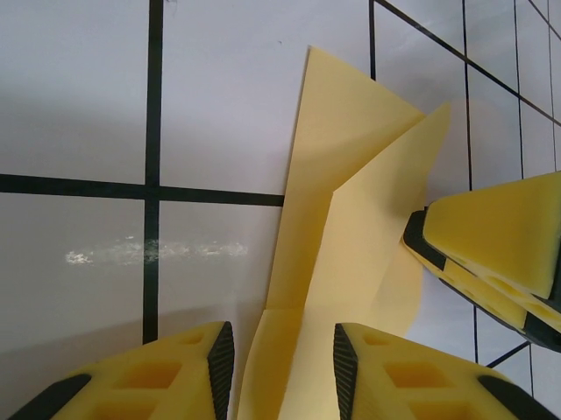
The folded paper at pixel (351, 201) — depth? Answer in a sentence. Seen from the camera, the folded paper at pixel (351, 201) lies at a depth of 5 inches.
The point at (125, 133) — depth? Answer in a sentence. Seen from the camera, the point at (125, 133) lies at a depth of 4 inches.
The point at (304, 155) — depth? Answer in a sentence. Seen from the camera, the point at (304, 155) lies at a depth of 5 inches.
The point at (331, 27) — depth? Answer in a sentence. Seen from the camera, the point at (331, 27) lies at a depth of 6 inches.
